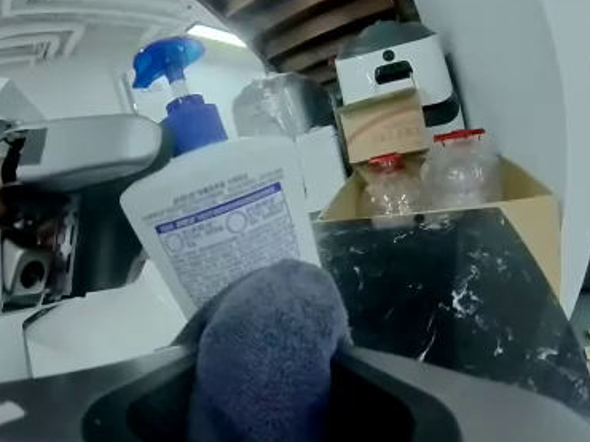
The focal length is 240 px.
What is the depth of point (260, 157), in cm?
10.5
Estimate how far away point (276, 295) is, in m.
0.09
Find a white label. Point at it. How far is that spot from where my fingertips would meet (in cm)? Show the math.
Where the fingertips would meet: at (258, 340), depth ≈ 10.7 cm
White label: at (227, 230), depth ≈ 10.5 cm
Ahead = object depth - fingertip depth = 10.5 - 10.7 = -0.2 cm
Right of the fingertips ≈ -1.3 cm
Down from the fingertips ≈ -5.1 cm
Straight-line distance = √(ahead² + right² + down²) = √((-0.2)² + (-1.3)² + (-5.1)²) = 5.3 cm
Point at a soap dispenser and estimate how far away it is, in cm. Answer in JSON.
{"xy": [188, 125], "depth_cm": 10.1}
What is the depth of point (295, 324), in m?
0.08
